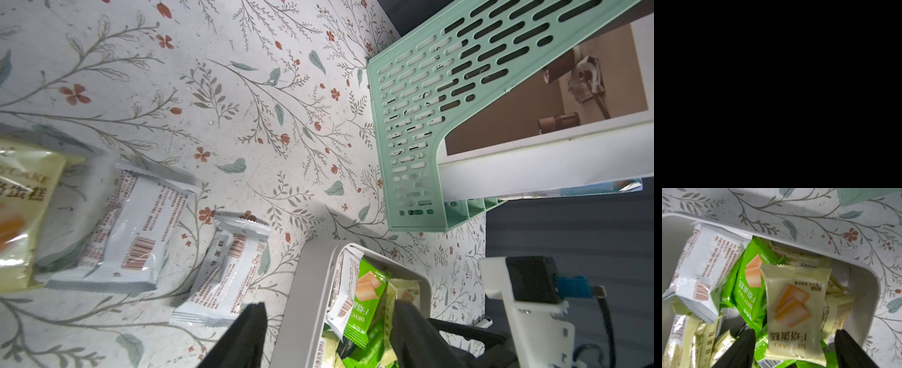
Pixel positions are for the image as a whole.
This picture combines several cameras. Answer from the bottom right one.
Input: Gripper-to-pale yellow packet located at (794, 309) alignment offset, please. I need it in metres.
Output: Shift 0.002 m to the left and 0.017 m up.
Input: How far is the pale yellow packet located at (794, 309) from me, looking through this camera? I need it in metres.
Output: The pale yellow packet located at (794, 309) sits about 0.094 m away.
